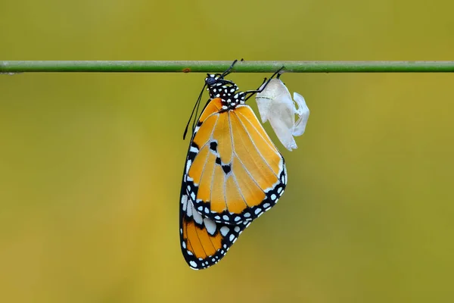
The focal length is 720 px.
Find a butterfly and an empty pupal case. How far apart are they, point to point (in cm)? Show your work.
Butterfly: at (226, 173), depth ≈ 16.5 cm
Empty pupal case: at (283, 112), depth ≈ 14.8 cm
Gap across the image ≈ 1.7 cm
Depth gap = 16.5 - 14.8 = 1.7 cm
Distance = sqrt(gap across the image^2 + depth gap^2) = sqrt(1.7^2 + 1.7^2) = 2.4 cm
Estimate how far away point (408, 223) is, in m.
0.21
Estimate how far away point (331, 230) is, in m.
0.21
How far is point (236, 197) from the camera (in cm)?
16.3
